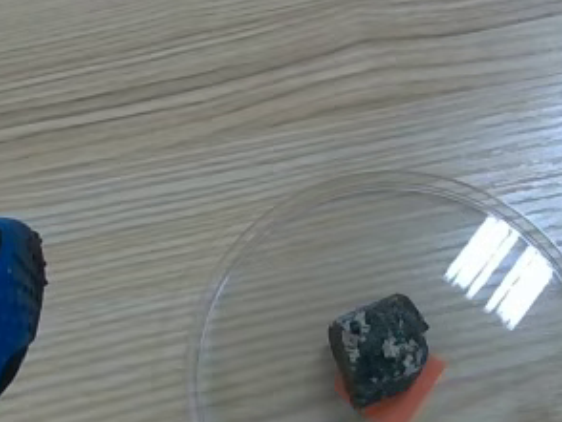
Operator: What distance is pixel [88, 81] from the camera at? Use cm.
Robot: 21.9 cm from the camera.
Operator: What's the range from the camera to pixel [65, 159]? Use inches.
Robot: It's about 8.3 in away.
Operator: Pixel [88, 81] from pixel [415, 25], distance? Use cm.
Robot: Estimated: 9.4 cm.
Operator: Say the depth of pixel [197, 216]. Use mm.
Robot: About 199 mm from the camera.
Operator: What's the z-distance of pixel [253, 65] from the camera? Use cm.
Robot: It's about 21.4 cm away.
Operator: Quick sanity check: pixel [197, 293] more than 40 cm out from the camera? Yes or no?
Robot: no
